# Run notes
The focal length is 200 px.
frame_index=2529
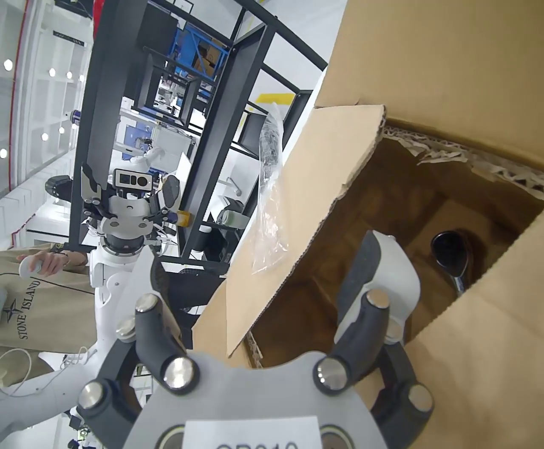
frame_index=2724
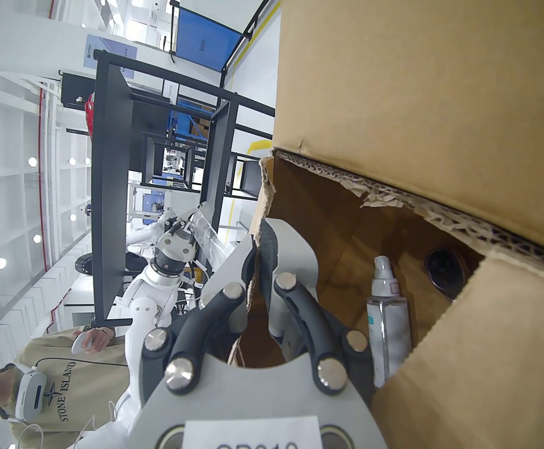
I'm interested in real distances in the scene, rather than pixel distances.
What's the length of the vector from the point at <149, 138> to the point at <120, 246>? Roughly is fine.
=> It comes to 88 cm.
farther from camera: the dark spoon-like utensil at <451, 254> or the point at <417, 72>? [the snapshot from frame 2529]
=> The dark spoon-like utensil at <451, 254> is further.
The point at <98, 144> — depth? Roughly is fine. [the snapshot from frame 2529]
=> The depth is 56 cm.
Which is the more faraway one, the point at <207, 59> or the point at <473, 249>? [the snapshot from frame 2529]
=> The point at <207, 59> is the more distant one.
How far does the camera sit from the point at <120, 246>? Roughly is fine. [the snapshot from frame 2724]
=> The point at <120, 246> sits about 80 cm away.
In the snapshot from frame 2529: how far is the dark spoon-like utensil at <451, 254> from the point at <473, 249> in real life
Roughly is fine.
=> Approximately 2 cm.
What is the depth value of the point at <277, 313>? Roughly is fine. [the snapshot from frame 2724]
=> Looks like 8 cm.
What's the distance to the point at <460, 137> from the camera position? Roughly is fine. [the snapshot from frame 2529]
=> The depth is 9 cm.
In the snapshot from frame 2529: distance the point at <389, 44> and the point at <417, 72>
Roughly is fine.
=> 3 cm or so.
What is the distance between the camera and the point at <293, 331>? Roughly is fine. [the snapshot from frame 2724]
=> Roughly 7 cm.
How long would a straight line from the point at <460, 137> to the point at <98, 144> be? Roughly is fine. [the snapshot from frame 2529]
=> Roughly 76 cm.
